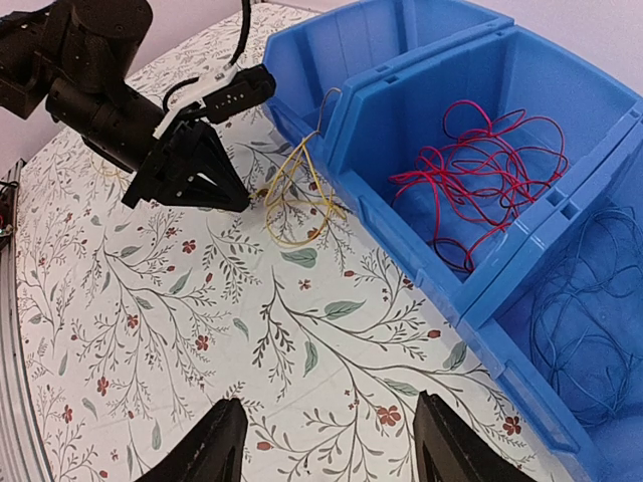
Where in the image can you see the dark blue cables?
(593,331)

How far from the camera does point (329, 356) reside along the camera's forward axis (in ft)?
0.810

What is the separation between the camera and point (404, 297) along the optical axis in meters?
0.260

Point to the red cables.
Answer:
(482,171)

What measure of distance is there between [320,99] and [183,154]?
0.208m

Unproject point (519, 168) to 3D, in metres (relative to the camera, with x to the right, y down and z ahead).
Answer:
(0.193, -0.069, 0.293)

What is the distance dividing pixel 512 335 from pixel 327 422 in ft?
0.493

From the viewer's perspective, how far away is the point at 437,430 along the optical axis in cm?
7.6

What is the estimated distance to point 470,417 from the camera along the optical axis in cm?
20.2

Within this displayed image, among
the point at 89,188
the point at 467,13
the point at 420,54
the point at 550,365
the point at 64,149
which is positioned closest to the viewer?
the point at 550,365

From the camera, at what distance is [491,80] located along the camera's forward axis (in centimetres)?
28.2

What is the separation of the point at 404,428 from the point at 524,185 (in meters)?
0.237

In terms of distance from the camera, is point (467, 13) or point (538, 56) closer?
point (538, 56)

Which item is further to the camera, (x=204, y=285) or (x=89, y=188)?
(x=89, y=188)

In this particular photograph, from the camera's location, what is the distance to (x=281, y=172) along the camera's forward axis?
35.6 cm

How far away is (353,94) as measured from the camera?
0.749 feet

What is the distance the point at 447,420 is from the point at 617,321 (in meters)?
0.245

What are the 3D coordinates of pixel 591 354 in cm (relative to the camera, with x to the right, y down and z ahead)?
(20.6, 8.9, 19.6)

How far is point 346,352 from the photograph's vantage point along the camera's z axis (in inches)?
9.68
